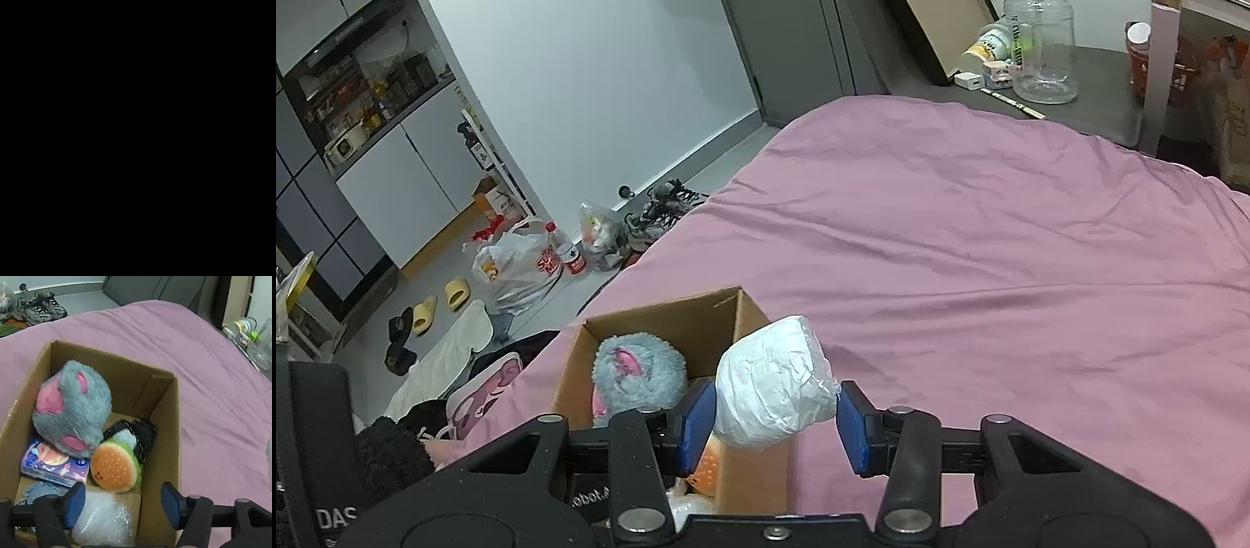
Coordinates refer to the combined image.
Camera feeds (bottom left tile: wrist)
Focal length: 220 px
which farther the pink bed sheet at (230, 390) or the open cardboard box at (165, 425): the pink bed sheet
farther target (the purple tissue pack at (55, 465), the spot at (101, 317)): the spot at (101, 317)
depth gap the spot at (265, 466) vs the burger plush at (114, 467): 12.7 cm
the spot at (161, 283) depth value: 115.5 cm
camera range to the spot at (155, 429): 25.0 cm
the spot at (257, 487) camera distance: 30.4 cm
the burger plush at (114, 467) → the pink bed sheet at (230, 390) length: 32.9 cm
